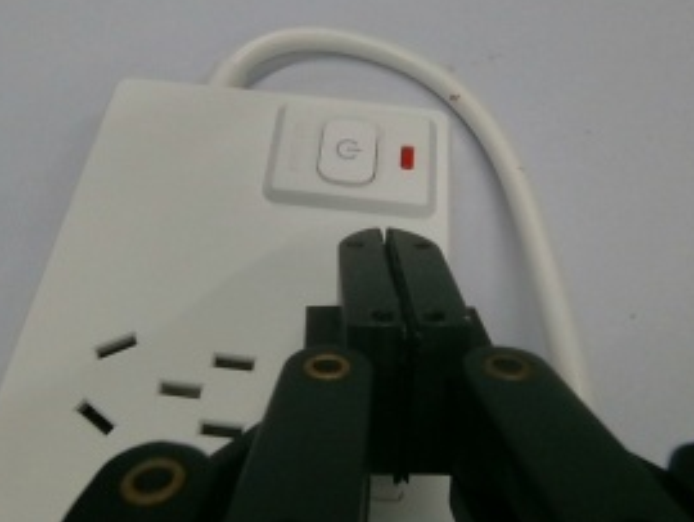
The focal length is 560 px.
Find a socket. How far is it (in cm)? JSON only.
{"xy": [168, 392], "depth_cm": 10.5}
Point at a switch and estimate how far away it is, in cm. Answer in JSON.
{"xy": [350, 153], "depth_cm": 13.0}
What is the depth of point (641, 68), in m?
0.184
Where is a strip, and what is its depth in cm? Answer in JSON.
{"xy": [168, 312], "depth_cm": 11.2}
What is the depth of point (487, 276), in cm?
14.6
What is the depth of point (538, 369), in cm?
7.2
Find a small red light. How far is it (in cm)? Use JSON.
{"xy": [407, 160], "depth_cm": 13.0}
